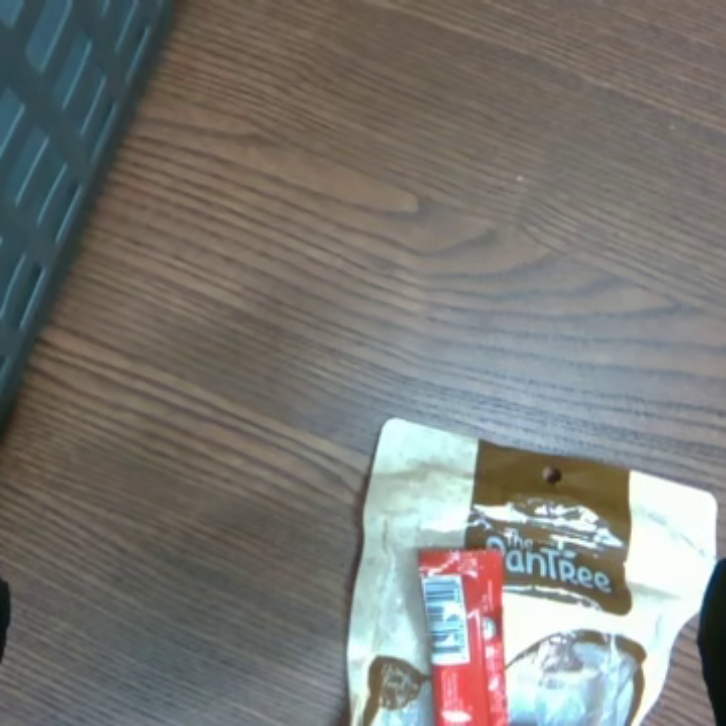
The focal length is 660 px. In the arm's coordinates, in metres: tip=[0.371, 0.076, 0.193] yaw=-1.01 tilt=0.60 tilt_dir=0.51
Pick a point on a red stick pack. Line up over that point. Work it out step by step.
Red stick pack: pixel (464, 573)
Going straight down, the gripper lands at: (323, 506)
Gap right in the picture ≈ 0.056 m
Gap up in the picture ≈ -0.025 m
Picture right, in the arm's axes = (cos(yaw), sin(yaw)) = (cos(-1.01), sin(-1.01)) = (0.532, -0.847)
Picture up, in the arm's axes = (-sin(yaw), cos(yaw)) = (0.847, 0.532)
Move = gap right × picture right + gap up × picture up = 0.056 × (0.532, -0.847) + (-0.025) × (0.847, 0.532) = (0.009, -0.061) m
New position = tip + move = (0.371, 0.076) + (0.009, -0.061) = (0.380, 0.015) m
Distance to move = √(0.009² + (-0.061)²) = 0.062 m
Lined up already (within 0.02 m)? 0.062 ≥ 0.02, so no
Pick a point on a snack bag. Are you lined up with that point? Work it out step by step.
Snack bag: pixel (603, 533)
Going straight down, the gripper lands at: (323, 506)
Gap right in the picture ≈ 0.119 m
Gap up in the picture ≈ -0.010 m
Picture right, in the arm's axes = (cos(yaw), sin(yaw)) = (cos(-1.01), sin(-1.01)) = (0.532, -0.847)
Picture up, in the arm's axes = (-sin(yaw), cos(yaw)) = (0.847, 0.532)
Move = gap right × picture right + gap up × picture up = 0.119 × (0.532, -0.847) + (-0.010) × (0.847, 0.532) = (0.055, -0.106) m
New position = tip + move = (0.371, 0.076) + (0.055, -0.106) = (0.426, -0.030) m
Distance to move = √(0.055² + (-0.106)²) = 0.119 m
Lined up (within 0.02 m)? 0.119 ≥ 0.02, so no
